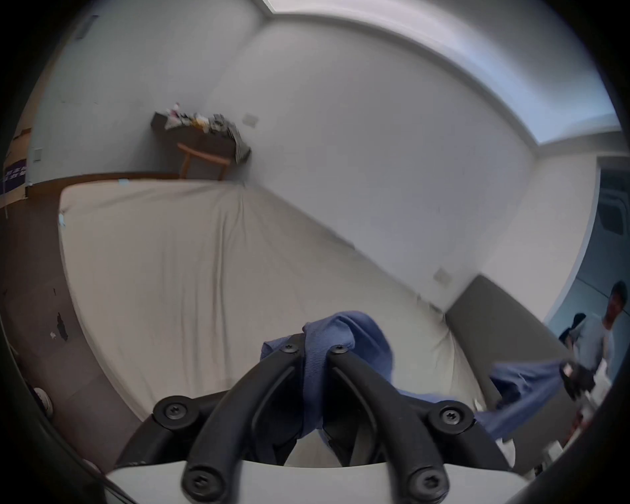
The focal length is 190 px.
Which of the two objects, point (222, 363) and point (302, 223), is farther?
point (302, 223)

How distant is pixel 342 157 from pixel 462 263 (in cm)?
133.0

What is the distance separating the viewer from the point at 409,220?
1339mm

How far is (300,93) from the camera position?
4.223ft

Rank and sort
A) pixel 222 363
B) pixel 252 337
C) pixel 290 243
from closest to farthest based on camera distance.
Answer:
pixel 222 363 < pixel 252 337 < pixel 290 243

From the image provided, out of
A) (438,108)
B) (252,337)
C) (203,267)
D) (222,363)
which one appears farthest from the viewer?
(438,108)

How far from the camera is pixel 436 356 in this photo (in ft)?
2.473

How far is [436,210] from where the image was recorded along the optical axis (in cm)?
126.5

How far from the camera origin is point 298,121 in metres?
1.359

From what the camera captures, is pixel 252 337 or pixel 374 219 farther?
pixel 374 219

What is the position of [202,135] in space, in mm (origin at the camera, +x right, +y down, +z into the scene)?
(-774, -805, 991)

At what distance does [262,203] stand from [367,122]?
1.037m

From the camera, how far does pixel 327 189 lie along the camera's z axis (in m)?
1.445

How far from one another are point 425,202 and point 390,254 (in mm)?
502

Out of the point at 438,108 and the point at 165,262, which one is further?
the point at 438,108

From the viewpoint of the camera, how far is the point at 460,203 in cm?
119.1

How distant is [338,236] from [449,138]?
4.171 ft

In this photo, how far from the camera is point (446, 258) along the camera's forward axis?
4.314 feet

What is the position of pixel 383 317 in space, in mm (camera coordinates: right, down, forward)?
(325, 307, 822)

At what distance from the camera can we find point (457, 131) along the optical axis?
41.37 inches

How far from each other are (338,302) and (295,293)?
20.1 cm

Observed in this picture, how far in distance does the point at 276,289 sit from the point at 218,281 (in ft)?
0.614

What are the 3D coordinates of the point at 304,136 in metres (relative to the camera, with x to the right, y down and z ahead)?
(-0.085, -0.961, 1.381)
